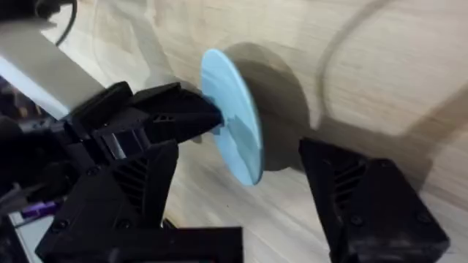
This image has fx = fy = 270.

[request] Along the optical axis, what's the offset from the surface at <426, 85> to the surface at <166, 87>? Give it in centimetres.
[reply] 13.0
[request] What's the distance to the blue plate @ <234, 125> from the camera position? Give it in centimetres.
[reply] 21.7
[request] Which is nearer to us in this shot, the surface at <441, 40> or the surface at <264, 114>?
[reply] surface at <441, 40>
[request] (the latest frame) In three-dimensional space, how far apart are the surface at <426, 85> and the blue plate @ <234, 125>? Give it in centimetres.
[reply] 12.9
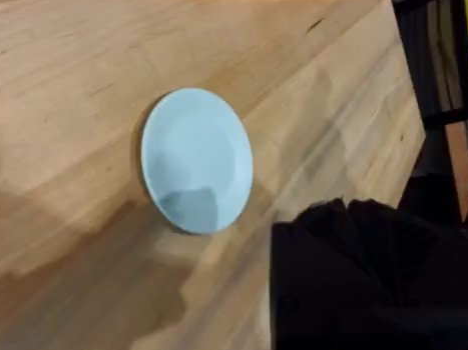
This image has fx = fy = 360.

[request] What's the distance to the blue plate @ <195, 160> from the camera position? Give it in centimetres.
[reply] 29.0
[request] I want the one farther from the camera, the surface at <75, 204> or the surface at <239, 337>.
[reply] surface at <239, 337>
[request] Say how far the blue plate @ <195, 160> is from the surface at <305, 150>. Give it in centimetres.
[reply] 17.1
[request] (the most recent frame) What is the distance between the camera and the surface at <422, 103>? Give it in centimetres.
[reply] 118.1
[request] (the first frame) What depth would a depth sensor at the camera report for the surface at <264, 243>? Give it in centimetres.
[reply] 28.5
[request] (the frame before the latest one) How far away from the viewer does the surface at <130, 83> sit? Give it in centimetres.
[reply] 37.8
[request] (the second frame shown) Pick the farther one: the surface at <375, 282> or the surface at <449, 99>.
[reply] surface at <449, 99>
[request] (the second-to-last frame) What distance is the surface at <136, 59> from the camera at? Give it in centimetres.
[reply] 34.4
